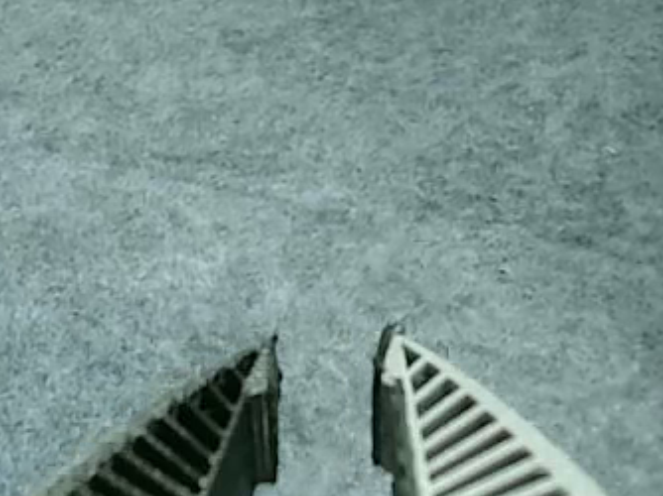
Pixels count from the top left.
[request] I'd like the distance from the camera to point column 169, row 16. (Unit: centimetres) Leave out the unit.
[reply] 26.9
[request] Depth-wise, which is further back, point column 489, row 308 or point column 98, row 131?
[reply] point column 98, row 131
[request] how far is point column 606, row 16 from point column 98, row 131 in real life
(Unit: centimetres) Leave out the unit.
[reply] 14.3
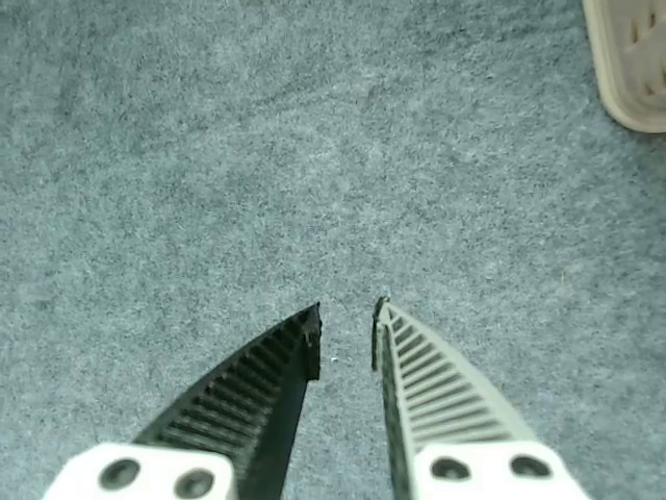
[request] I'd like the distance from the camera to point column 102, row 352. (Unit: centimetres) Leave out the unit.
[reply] 26.3
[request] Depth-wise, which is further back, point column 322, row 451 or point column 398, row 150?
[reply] point column 322, row 451
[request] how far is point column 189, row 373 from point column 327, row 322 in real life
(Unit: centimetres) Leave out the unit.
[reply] 8.4
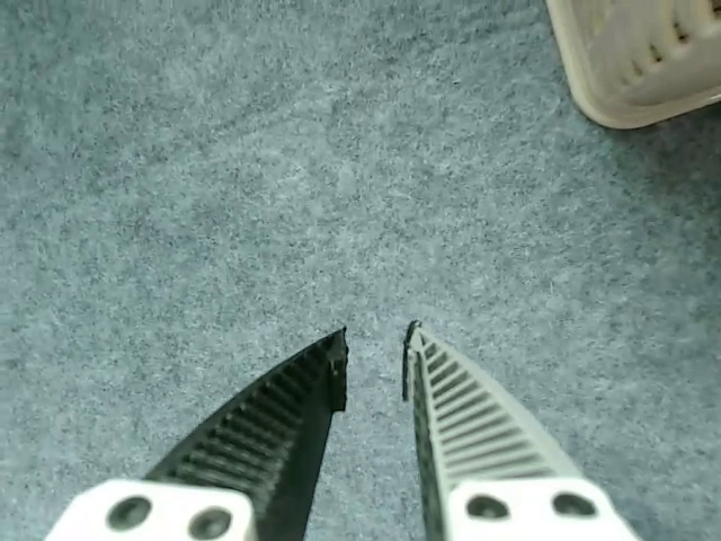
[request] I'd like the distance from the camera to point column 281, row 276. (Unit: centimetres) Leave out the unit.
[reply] 21.7
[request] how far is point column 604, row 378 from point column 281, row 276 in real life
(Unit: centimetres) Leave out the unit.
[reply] 13.3
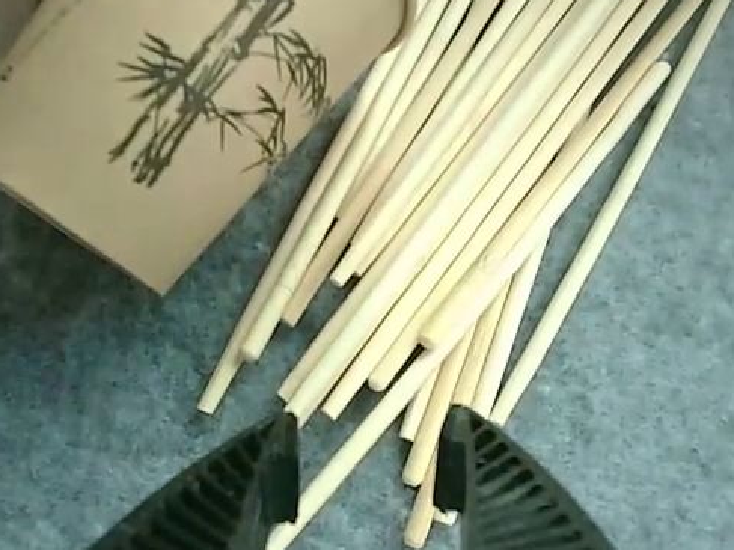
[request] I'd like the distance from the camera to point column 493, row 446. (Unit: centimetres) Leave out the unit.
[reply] 11.5
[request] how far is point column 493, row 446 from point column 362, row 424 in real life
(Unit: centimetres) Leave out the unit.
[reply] 6.3
